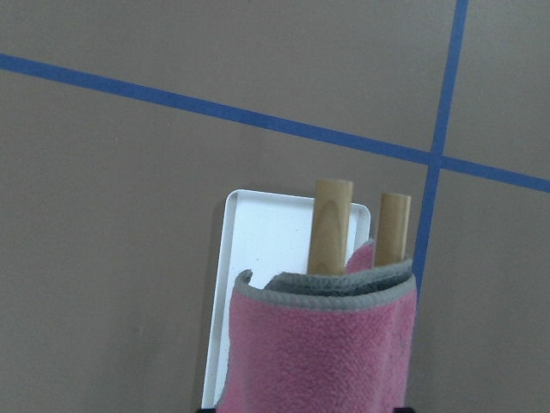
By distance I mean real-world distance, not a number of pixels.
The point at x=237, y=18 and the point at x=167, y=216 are 15 centimeters apart.
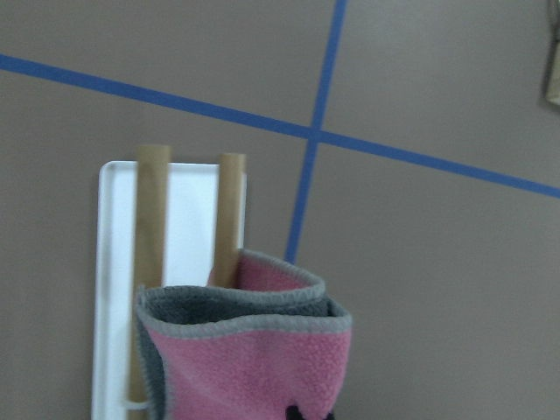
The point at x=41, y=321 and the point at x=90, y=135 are 15 centimeters apart.
